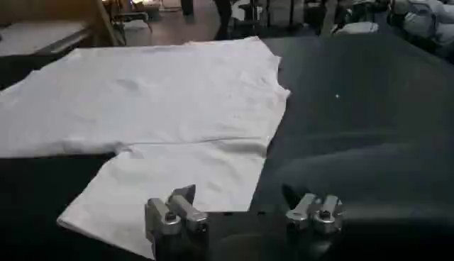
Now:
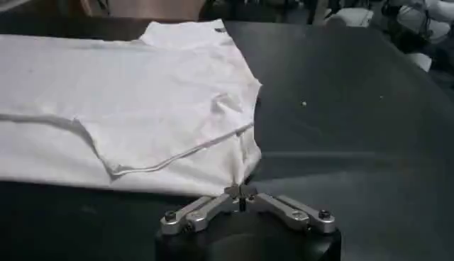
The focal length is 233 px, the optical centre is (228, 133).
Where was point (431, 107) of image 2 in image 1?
out of view
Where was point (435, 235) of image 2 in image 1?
out of view
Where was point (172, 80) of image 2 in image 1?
[227, 87]
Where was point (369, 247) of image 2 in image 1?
[442, 203]
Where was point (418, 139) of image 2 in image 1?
out of view
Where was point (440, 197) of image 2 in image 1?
out of view
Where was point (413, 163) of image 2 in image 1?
out of view
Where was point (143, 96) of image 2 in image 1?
[206, 100]
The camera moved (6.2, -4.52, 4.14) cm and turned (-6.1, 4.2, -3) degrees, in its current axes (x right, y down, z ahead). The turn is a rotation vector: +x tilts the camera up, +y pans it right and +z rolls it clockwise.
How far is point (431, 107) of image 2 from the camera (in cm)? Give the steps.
Match in image 1: out of view, so can't triangulate
Estimated depth: about 34.5 cm
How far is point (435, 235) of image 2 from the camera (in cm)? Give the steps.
Match in image 1: out of view, so can't triangulate
Estimated depth: about 20.6 cm
